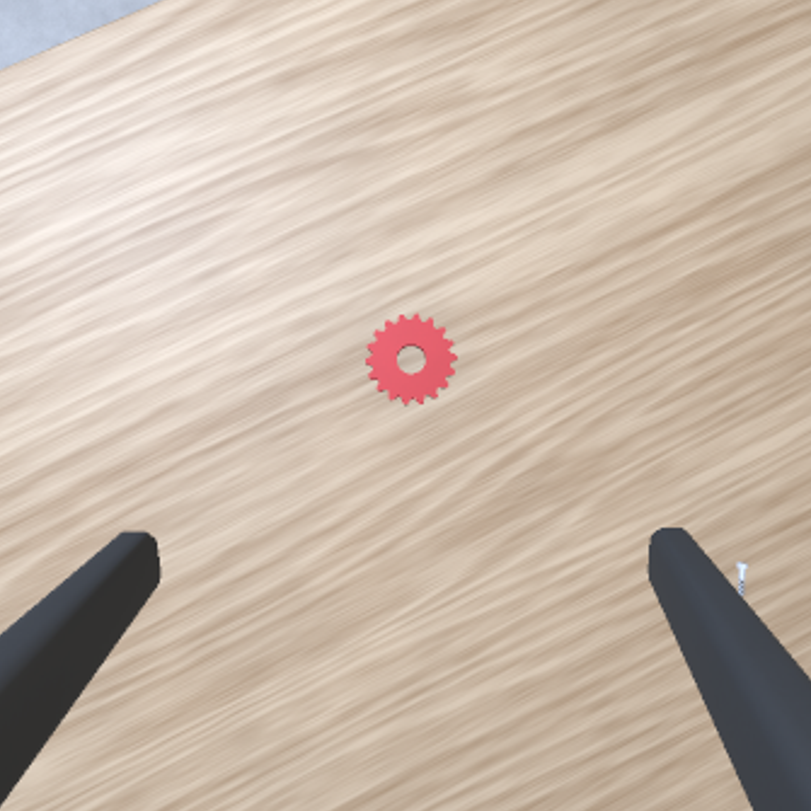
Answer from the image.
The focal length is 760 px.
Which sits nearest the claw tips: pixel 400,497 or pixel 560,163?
pixel 400,497
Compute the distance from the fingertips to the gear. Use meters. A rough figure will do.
0.25 m
